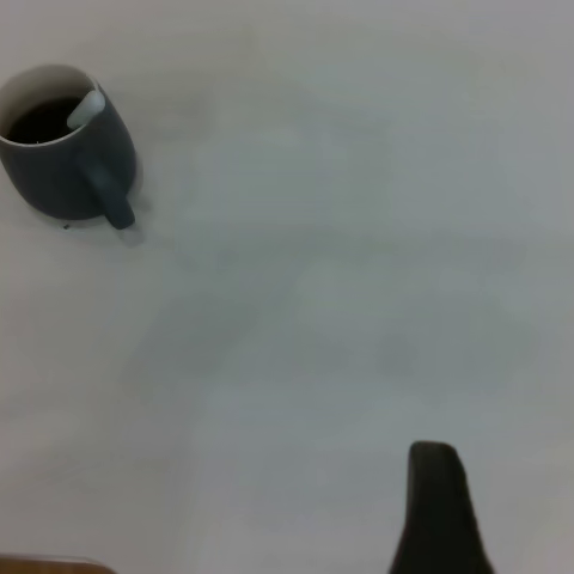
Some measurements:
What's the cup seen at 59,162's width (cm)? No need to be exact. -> Something like 9 cm.
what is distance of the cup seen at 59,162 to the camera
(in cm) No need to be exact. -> It's roughly 53 cm from the lens.
